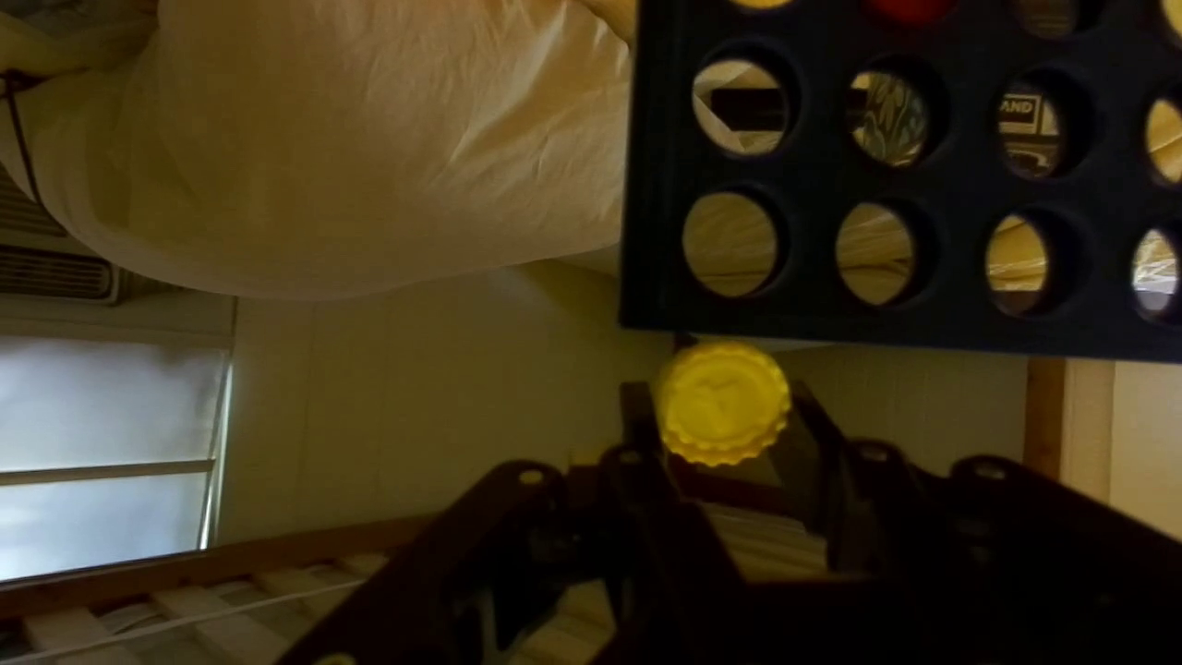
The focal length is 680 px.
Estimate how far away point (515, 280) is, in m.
1.609
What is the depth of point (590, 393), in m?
1.815
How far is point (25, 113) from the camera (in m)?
0.579
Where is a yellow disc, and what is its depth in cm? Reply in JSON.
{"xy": [724, 398], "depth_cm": 15.1}
